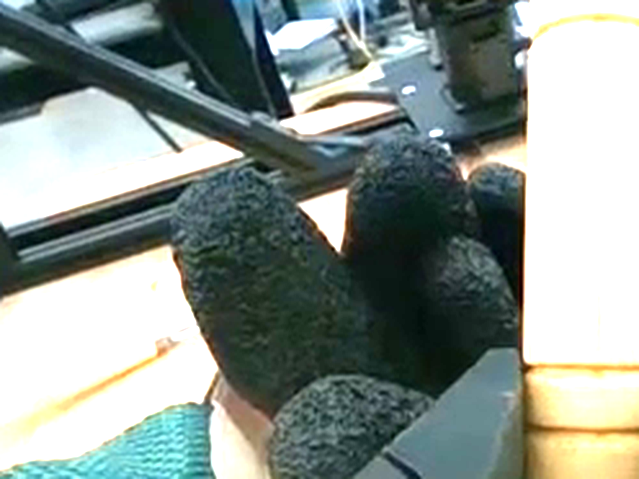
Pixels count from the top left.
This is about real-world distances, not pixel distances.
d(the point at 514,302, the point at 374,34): 137 in
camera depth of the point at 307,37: 140 in
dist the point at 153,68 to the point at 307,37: 101 in
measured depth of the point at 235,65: 42 in
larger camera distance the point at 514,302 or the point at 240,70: the point at 240,70
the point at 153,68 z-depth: 42 in
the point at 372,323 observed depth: 6 in
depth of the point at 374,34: 139 in
